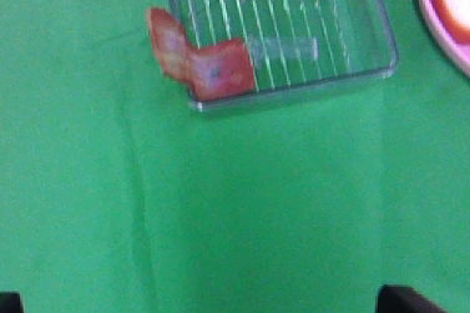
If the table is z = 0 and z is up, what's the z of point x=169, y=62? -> around 83 mm
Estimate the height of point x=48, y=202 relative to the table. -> around 0 mm
